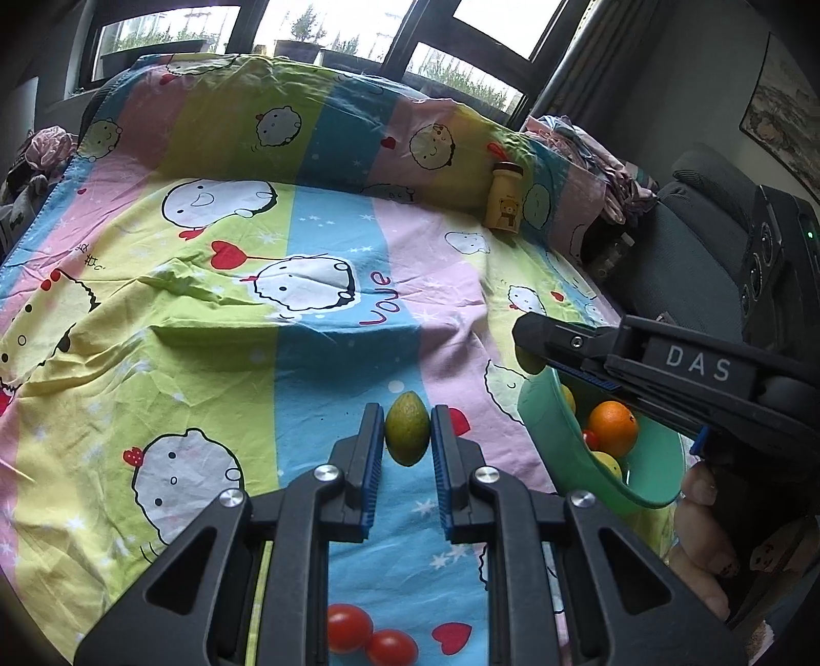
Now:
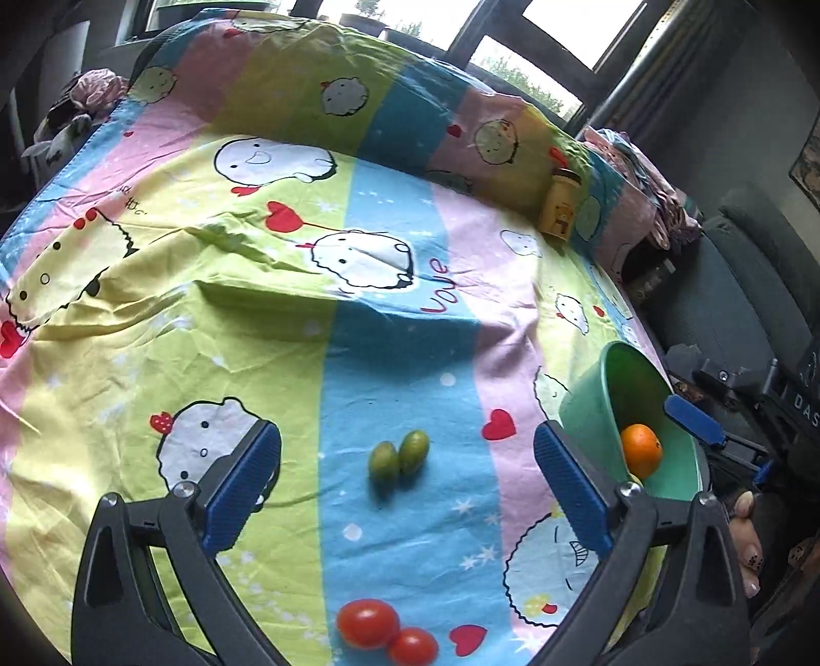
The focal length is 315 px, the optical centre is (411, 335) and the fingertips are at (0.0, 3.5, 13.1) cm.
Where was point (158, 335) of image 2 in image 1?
[123, 380]
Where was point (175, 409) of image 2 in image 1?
[144, 444]
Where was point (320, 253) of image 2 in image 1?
[262, 284]
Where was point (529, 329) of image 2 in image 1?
[476, 325]
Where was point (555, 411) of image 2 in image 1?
[511, 402]
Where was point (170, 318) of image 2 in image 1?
[132, 363]
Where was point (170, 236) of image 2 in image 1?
[126, 288]
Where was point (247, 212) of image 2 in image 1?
[193, 255]
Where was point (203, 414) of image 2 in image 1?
[169, 446]
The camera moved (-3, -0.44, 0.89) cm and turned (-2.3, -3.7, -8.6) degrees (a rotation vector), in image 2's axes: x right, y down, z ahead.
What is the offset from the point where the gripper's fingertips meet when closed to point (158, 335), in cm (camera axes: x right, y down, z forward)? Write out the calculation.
Same point in image 1: (123, 380)
Lens distortion: too large to triangulate
Estimated depth ≈ 14.7 cm
Right of the camera ≈ -15.5 cm
Down from the camera ≈ 0.0 cm
From the fingertips = (right, down, depth) - fingertips = (-15.5, 0.0, 14.7) - (0.0, 3.5, 13.1) = (-15.5, -3.5, 1.6) cm
Between the fingers? no
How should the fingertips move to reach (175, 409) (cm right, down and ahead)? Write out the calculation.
Same point in image 1: (144, 444)
Lens distortion: too large to triangulate
Estimated depth ≈ 12.9 cm
Right of the camera ≈ -12.5 cm
Down from the camera ≈ 3.9 cm
From the fingertips = (right, down, depth) - fingertips = (-12.5, 3.9, 12.9) - (0.0, 3.5, 13.1) = (-12.5, 0.4, -0.2) cm
Between the fingers? no
